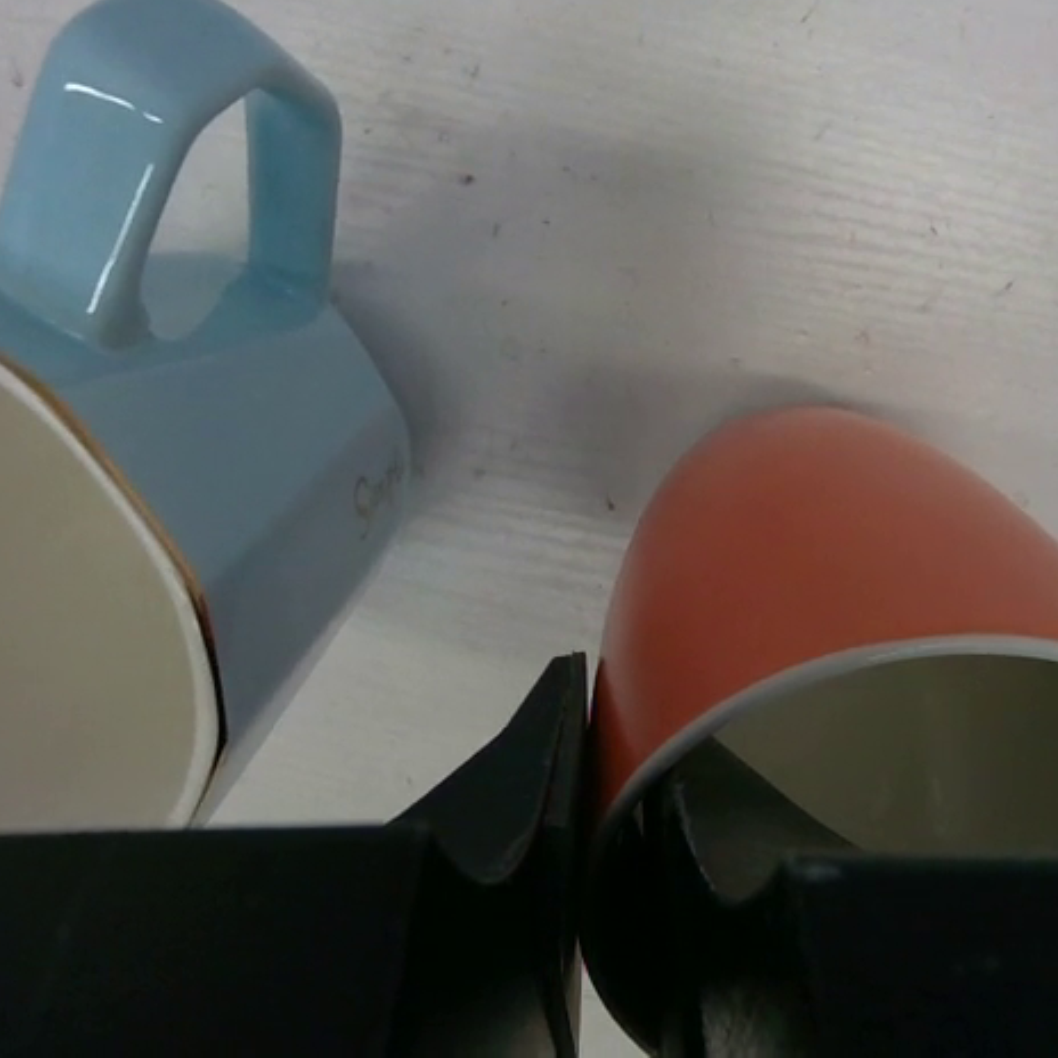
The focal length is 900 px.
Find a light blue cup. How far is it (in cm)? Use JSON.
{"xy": [215, 384], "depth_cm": 11.2}
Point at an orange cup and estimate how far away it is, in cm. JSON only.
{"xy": [837, 607], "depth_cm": 9.5}
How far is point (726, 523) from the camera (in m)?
0.124
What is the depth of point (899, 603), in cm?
9.4
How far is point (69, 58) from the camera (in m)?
0.084
